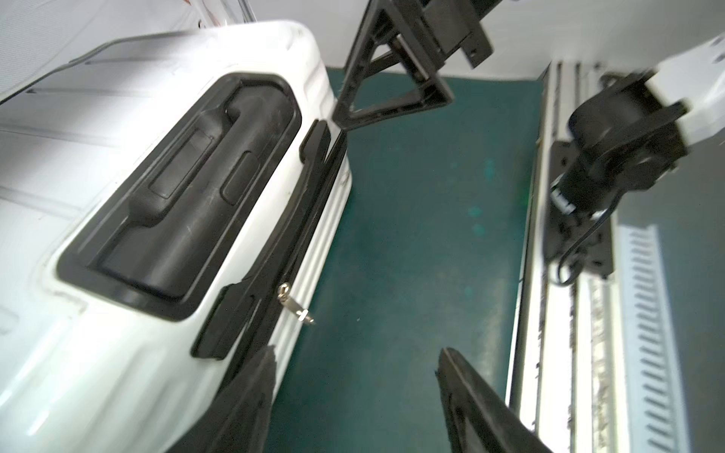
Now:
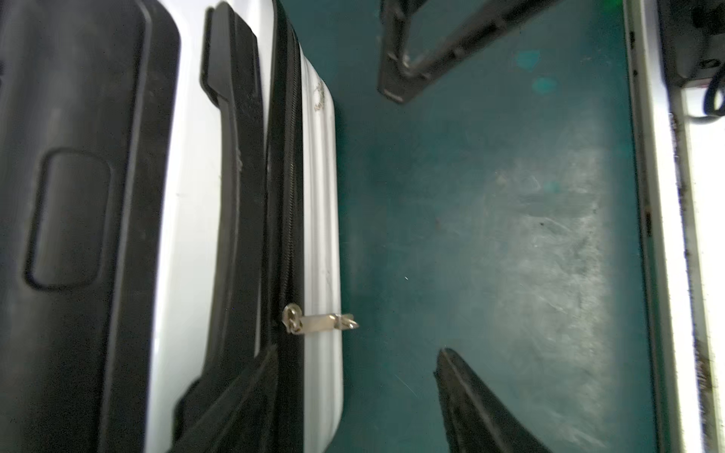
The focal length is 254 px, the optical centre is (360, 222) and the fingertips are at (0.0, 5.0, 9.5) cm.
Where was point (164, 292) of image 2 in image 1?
[244, 232]
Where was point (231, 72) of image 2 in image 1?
[317, 149]
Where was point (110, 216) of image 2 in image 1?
[247, 182]
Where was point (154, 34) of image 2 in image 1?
[290, 120]
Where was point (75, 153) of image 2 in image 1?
[254, 155]
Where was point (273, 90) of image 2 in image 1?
[326, 165]
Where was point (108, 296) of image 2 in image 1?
[233, 214]
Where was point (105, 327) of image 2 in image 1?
[226, 225]
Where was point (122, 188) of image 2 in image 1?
[257, 175]
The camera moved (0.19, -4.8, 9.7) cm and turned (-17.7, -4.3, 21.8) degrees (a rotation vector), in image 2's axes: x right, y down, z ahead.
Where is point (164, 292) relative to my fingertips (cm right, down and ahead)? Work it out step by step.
Same point in image 1: (244, 232)
Lens distortion: small
Without the rotation = (244, 232) rotated by (17.7, 4.3, -21.8) degrees = (262, 194)
Parallax in x = 262 − 164 = 98 px
Pixels from centre = 262 − 360 = -98 px
Depth = (focal length × move right − pixels from centre × move ahead) ÷ parallax = (254 × 0.19 − (-98) × 9.7) ÷ 98 = (48.26 − (-950.6)) ÷ 98 = 998.86 ÷ 98 = 10.2 cm
Right of the camera = (x − centre x) × depth ÷ focal length = (164 − 360) × 10.2 ÷ 254 = -7.9 cm
Down from the camera = (y − centre y) × depth ÷ focal length = (292 − 222) × 10.2 ÷ 254 = 2.8 cm
From the fingertips = (right, down, depth) − fingertips = (-7.9, 2.8, 10.2) − (0.0, 5.0, 9.5) = (-7.9, -2.2, 0.7) cm
Between the fingers? no
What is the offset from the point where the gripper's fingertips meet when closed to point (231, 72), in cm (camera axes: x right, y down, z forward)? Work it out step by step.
Same point in image 1: (317, 149)
Lens distortion: small
Without the rotation = (317, 149) rotated by (17.7, 4.3, -21.8) degrees = (289, 78)
Parallax in x = 289 − 231 = 58 px
Pixels from centre = 289 − 360 = -71 px
Depth = (focal length × move right − pixels from centre × move ahead) ÷ parallax = (254 × 0.19 − (-71) × 9.7) ÷ 58 = (48.26 − (-688.7)) ÷ 58 = 736.96 ÷ 58 = 12.7 cm
Right of the camera ≈ -6.5 cm
Down from the camera ≈ -7.0 cm
From the fingertips = (right, down, depth) − fingertips = (-6.5, -7.0, 12.7) − (0.0, 5.0, 9.5) = (-6.5, -12.0, 3.2) cm
Between the fingers? no
